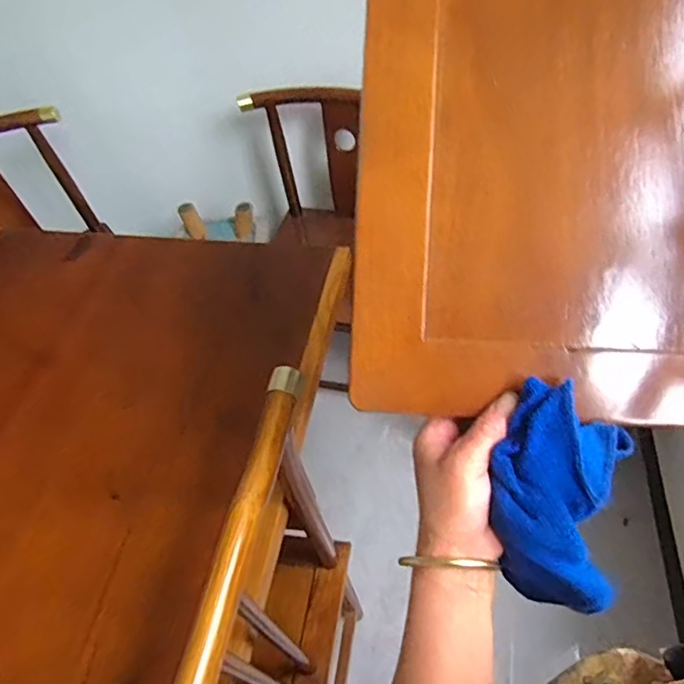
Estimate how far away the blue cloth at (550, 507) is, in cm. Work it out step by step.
Endpoints: (570, 380), (540, 603)
Physical size ~ 14.1 cm
Size in pixels = sqrt((570 - 540)**2 + (603 - 380)**2) = 225 px
Focal length ~ 560 px
Depth = focal length * physical size / size in pixels = 560 * 14.1 / 225 = 35.1 cm
